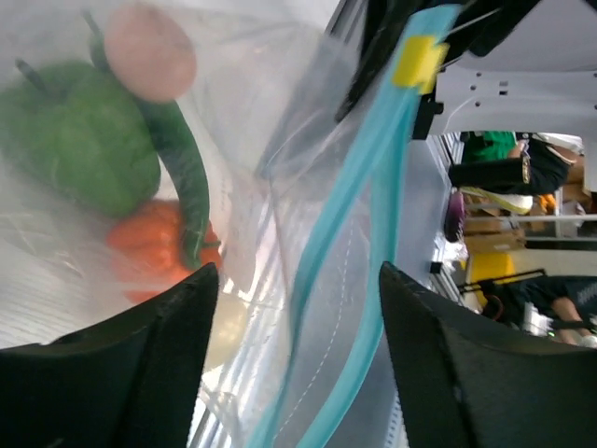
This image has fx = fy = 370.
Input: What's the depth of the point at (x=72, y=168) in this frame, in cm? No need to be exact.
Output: 25 centimeters.
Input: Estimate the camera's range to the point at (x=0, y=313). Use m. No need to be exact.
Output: 0.22 meters.
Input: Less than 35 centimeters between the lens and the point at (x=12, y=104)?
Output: Yep.
